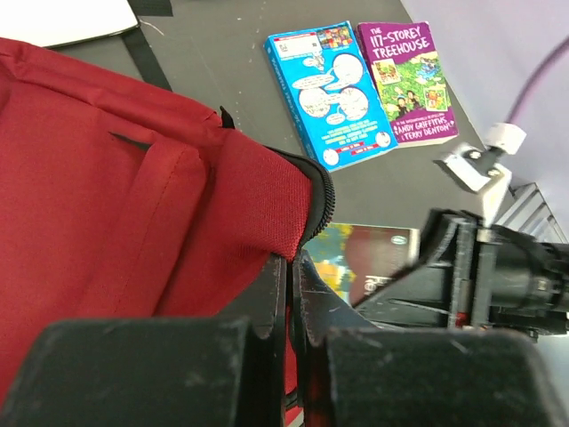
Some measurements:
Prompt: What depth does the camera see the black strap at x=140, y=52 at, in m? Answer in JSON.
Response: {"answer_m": 0.407}

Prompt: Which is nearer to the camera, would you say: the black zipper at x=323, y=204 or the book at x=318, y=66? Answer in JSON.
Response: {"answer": "black zipper"}

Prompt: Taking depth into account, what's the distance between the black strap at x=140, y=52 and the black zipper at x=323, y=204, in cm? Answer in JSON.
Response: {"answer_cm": 37.4}

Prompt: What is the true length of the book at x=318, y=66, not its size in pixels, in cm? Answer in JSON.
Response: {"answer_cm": 19.8}

